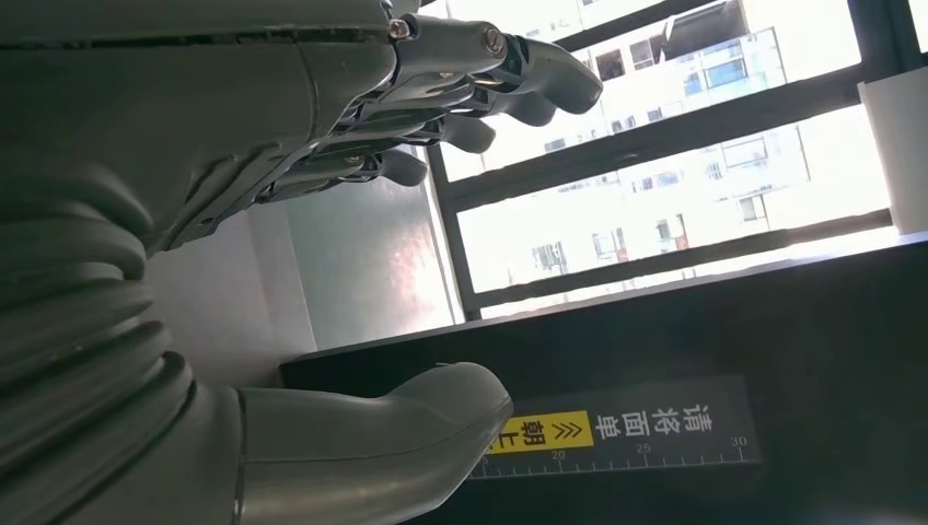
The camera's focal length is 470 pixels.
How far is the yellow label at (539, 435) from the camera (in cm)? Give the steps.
True span: about 2.0 cm
Opposite edges: (538, 414), (541, 450)
Span in pixels = sqrt((541 - 538)^2 + (450 - 414)^2) = 36 px
Depth = focal length * true span / span in pixels = 470 * 2.0 / 36 = 26.1 cm
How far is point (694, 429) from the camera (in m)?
0.235
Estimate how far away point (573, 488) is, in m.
0.257
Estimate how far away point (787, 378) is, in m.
0.220
